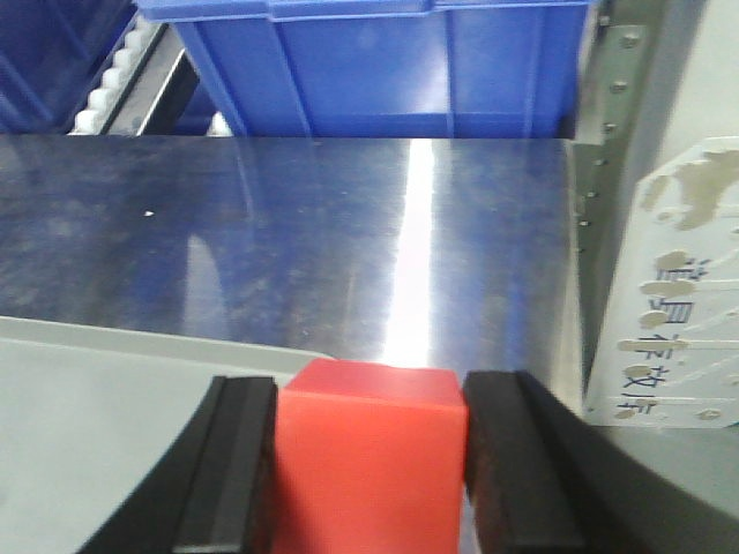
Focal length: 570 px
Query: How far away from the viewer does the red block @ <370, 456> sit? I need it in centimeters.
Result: About 9.8 cm.
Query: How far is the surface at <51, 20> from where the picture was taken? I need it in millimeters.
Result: About 603 mm.
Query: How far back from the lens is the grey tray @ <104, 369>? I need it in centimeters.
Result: About 39.6 cm.
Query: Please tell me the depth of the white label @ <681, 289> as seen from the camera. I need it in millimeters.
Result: About 836 mm.
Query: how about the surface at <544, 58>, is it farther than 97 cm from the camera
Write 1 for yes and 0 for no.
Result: 0
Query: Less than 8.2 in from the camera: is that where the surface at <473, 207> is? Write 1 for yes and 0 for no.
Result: 0
